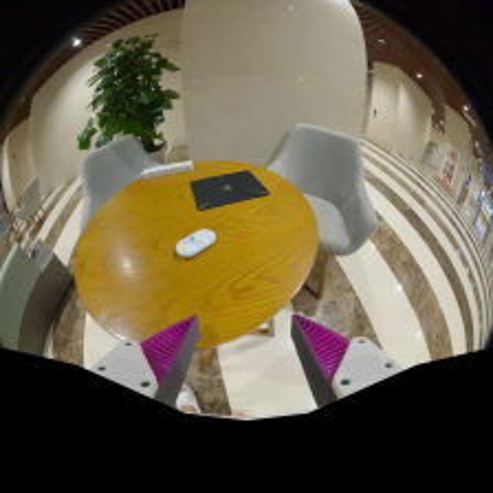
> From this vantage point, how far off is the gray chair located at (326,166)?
111.4 centimetres
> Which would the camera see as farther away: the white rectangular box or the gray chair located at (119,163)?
The gray chair
